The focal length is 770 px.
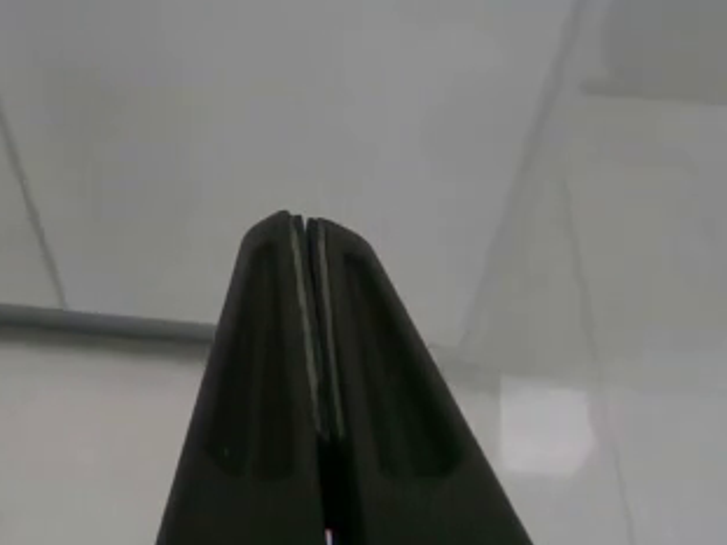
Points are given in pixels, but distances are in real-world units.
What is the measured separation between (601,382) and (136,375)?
522 millimetres

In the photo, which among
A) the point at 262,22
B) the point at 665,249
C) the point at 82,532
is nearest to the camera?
the point at 262,22

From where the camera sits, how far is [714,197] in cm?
111.3

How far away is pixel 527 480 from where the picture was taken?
32.05 inches

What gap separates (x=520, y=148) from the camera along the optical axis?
60.1 centimetres

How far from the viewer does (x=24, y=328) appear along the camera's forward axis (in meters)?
0.847

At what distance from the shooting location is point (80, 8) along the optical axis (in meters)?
0.495

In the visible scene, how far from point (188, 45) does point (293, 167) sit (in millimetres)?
135

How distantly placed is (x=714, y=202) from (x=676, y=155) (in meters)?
0.094

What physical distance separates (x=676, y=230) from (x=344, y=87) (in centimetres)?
66.9

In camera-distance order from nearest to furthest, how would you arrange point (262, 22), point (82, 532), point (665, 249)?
point (262, 22), point (82, 532), point (665, 249)

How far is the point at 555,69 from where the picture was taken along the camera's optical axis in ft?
1.801

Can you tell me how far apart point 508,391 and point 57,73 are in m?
0.584

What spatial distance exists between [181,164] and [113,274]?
0.582ft

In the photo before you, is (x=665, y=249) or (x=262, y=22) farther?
(x=665, y=249)

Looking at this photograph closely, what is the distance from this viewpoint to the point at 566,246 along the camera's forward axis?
3.360ft

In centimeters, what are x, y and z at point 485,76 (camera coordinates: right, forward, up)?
(8.2, 54.8, 13.7)

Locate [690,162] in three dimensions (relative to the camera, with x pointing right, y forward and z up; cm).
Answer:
(45.4, 115.2, 15.6)

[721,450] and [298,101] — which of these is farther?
[721,450]

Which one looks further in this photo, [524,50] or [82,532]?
[82,532]

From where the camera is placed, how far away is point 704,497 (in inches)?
32.73

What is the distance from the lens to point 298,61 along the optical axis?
0.535 m

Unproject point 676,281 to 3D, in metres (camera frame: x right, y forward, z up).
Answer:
(0.380, 1.009, -0.012)
